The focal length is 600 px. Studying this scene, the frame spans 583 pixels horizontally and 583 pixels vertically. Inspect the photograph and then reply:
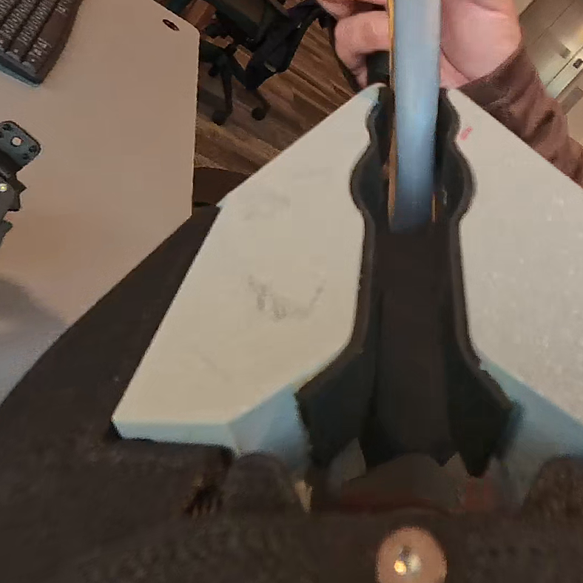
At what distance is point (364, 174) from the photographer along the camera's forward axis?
0.332ft

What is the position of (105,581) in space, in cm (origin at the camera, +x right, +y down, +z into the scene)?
(-1.4, 2.2, 6.0)

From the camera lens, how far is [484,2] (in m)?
0.261

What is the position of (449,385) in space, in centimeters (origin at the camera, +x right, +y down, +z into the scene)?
(2.2, 1.2, 8.2)

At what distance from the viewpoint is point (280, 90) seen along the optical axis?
3.696m

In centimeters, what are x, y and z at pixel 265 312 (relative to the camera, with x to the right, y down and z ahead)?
(-0.2, 0.2, 8.2)

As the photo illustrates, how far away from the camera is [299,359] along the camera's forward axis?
77mm

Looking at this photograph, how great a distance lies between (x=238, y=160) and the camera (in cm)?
274.3

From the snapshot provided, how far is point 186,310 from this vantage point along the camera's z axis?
0.278 feet

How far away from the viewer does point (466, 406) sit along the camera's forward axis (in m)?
0.078

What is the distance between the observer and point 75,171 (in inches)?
27.93

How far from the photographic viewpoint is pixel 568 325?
73mm
